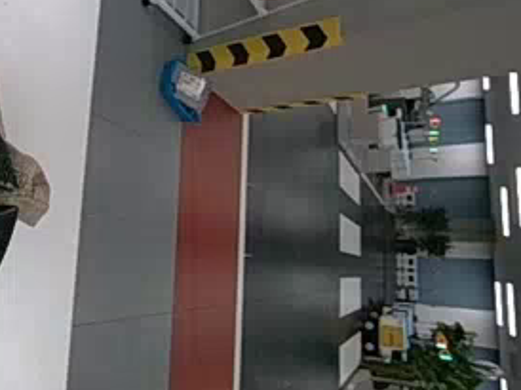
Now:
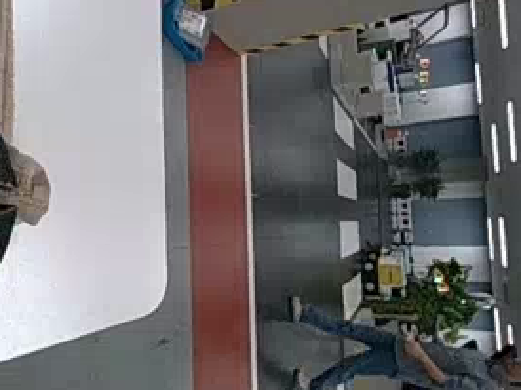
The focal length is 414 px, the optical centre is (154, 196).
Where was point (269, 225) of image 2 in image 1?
[262, 283]
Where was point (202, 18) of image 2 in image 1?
[201, 81]
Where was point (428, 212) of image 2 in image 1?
[435, 270]
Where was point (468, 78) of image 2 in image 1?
[479, 139]
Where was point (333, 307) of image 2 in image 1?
[328, 368]
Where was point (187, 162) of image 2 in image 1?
[176, 222]
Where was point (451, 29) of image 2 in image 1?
[463, 90]
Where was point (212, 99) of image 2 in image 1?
[208, 158]
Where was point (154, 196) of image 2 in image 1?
[56, 368]
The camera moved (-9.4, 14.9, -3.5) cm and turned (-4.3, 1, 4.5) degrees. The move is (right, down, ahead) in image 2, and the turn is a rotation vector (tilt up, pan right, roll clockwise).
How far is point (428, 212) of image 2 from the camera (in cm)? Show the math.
Match in image 1: (435, 270)
Lens distortion: small
Without the rotation = (435, 270) rotated by (4.3, -1, -4.5) degrees = (426, 216)
Shift in y = 216 - 212 = 4 px, too small to triangulate
Depth by eye ≈ 1255.9 cm
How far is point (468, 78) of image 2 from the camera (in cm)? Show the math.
Match in image 1: (479, 139)
Lens distortion: small
Without the rotation = (479, 139) rotated by (4.3, -1, -4.5) degrees = (466, 83)
Shift in y = 83 - 78 = 5 px, too small to triangulate
Depth by eye ≈ 1162.6 cm
